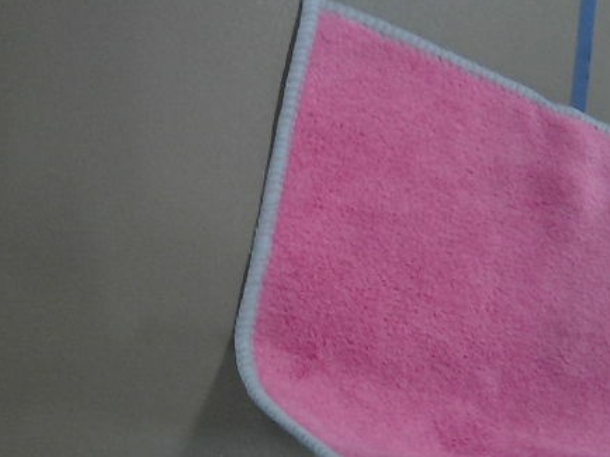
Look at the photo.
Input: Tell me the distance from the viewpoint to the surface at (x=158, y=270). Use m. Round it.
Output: About 0.22 m from the camera.
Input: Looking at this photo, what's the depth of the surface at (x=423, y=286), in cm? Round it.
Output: It's 26 cm away.
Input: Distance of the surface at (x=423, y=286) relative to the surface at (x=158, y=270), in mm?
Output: The distance is about 104 mm.
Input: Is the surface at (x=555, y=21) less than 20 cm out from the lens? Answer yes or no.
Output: No.
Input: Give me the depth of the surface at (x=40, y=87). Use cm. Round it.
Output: 21 cm.
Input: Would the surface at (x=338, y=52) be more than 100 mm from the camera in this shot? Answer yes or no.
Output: Yes.
